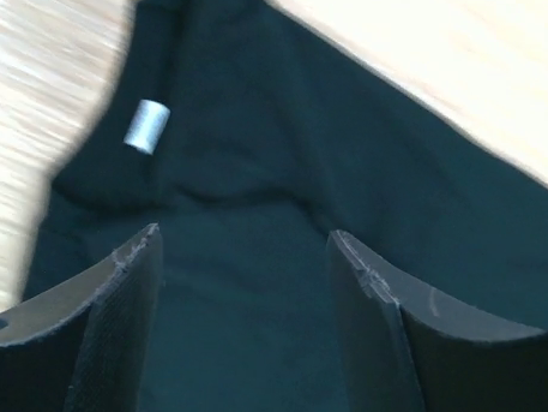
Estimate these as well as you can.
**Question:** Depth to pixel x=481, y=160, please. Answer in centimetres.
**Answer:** It's about 37.5 centimetres away.

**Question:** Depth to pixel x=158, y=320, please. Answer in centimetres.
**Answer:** It's about 32.7 centimetres away.

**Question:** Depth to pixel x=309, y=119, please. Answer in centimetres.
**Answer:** It's about 32.8 centimetres away.

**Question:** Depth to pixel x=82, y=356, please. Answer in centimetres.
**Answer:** It's about 7.7 centimetres away.

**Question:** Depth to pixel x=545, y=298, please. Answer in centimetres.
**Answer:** It's about 41.1 centimetres away.

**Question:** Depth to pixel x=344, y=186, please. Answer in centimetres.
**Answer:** It's about 34.7 centimetres away.

